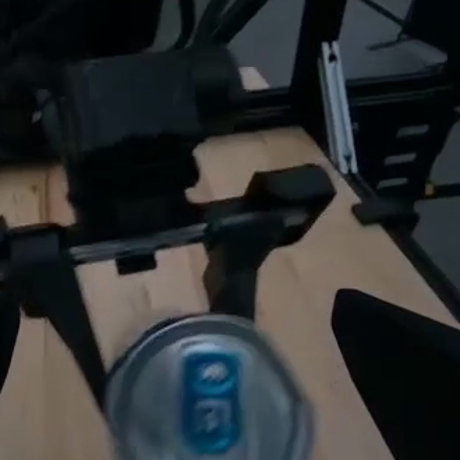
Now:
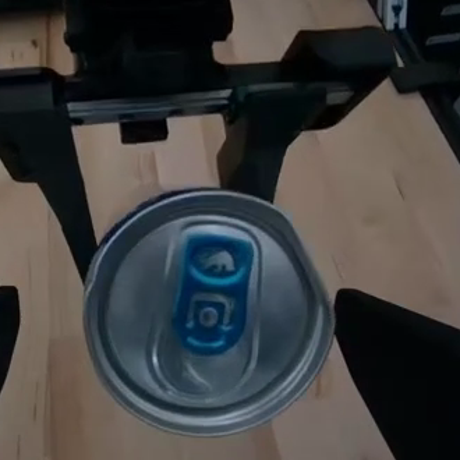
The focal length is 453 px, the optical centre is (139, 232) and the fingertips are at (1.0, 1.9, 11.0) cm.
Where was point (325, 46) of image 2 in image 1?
[276, 183]
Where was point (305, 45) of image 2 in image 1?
[260, 183]
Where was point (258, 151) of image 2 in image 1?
[238, 273]
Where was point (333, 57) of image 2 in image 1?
[284, 191]
